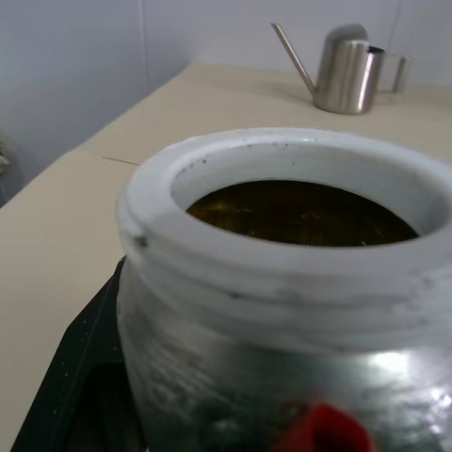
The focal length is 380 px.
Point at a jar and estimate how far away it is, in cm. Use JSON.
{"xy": [307, 312], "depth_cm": 6.1}
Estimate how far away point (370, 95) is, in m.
0.463
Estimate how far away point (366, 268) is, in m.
0.061
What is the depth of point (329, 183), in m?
0.073
